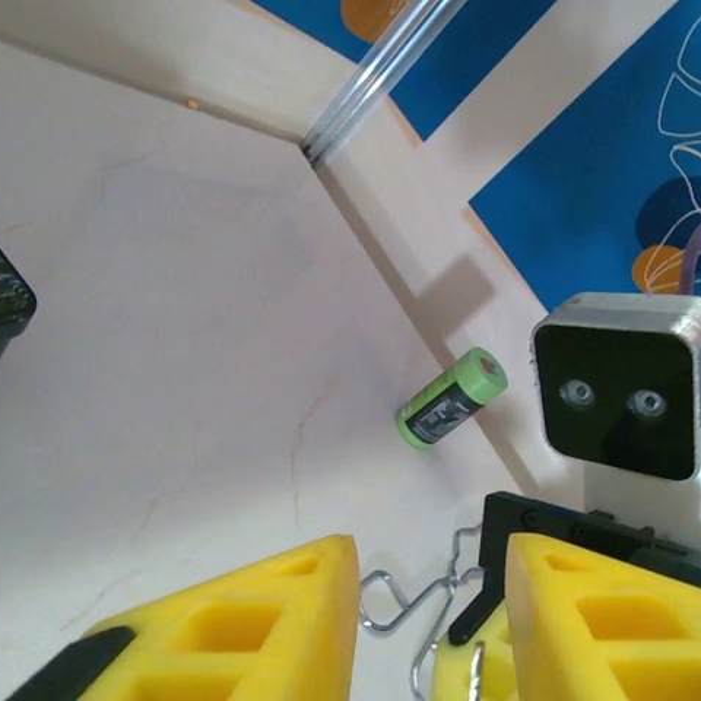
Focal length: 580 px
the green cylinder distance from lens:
20.9 inches.
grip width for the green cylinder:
1.9 inches.
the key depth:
4.6 inches.
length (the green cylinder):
4.6 inches.
